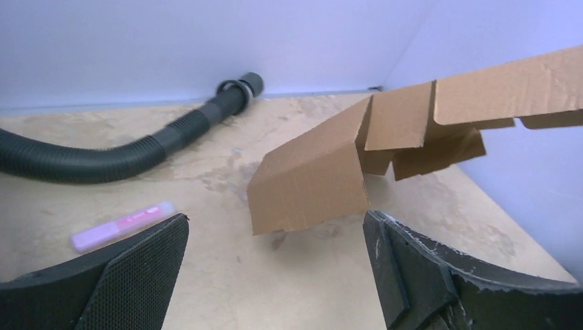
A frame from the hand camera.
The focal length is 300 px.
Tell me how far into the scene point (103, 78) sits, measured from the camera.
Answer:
Depth: 49.7 centimetres.
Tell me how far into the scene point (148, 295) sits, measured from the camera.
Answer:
Depth: 10.5 centimetres.
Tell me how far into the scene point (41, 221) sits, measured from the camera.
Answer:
Depth: 34.6 centimetres.
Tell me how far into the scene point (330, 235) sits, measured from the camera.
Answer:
Depth: 47.6 centimetres.
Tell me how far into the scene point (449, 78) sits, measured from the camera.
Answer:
Depth: 22.7 centimetres.
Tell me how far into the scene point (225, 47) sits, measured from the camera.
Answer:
Depth: 57.7 centimetres.
